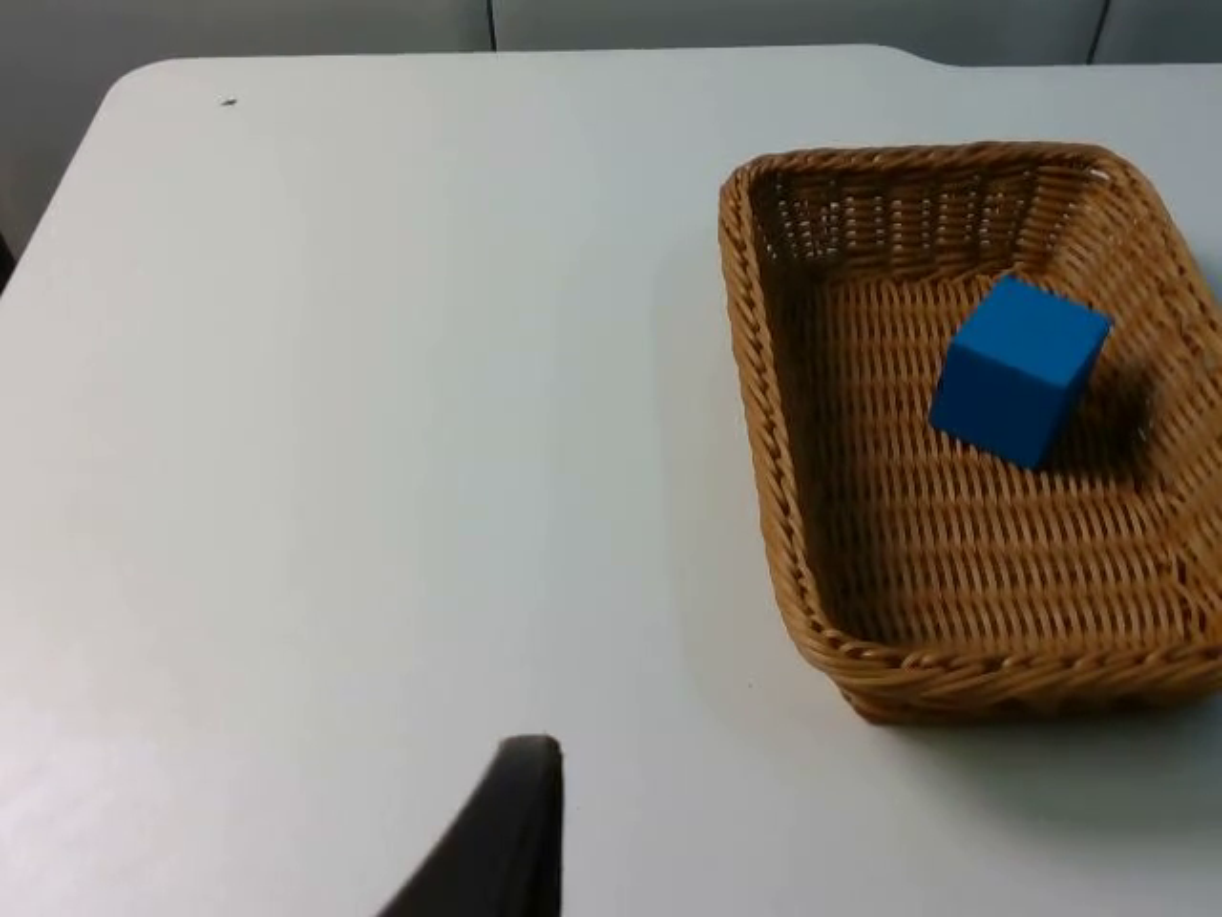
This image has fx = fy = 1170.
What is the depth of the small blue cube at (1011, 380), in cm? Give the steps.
True size ≈ 7.0 cm
Endpoints: (981, 448), (1050, 294)
Size in pixels = √((1050 - 981)² + (448 - 294)²) = 169 px
Distance = focal length × true size / size in pixels = 1170 × 7.0 / 169 = 48.5 cm
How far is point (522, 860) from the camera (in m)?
0.08
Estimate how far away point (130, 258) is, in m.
0.63
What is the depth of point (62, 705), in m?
0.45
